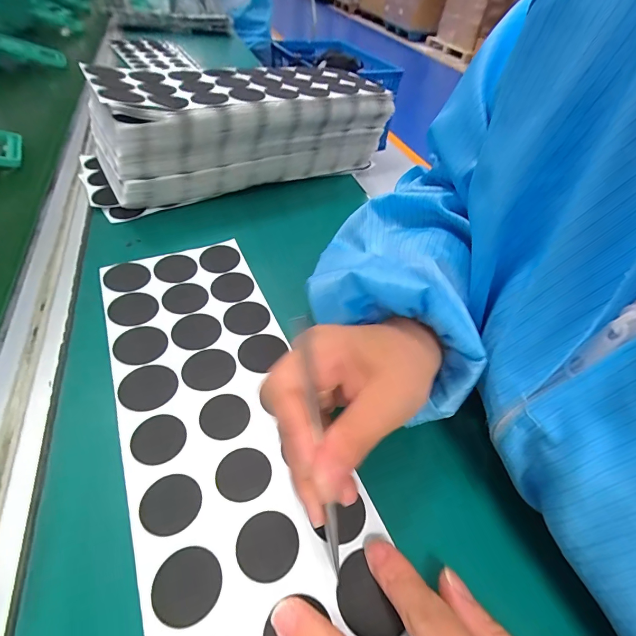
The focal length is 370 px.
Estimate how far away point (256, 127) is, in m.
0.36
